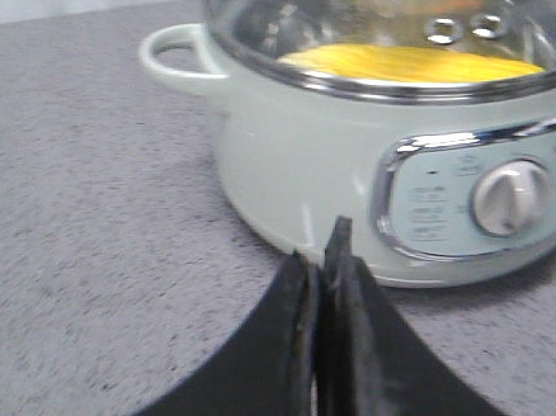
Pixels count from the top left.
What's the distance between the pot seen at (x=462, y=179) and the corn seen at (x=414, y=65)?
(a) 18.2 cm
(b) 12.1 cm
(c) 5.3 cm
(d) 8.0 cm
b
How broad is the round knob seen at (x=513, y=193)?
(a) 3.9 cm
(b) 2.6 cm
a
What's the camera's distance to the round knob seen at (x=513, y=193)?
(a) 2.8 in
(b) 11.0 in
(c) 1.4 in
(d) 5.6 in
b
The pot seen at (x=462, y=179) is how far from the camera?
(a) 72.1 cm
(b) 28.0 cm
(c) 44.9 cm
b
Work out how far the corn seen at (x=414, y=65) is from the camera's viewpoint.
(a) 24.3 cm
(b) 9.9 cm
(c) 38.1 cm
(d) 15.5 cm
c
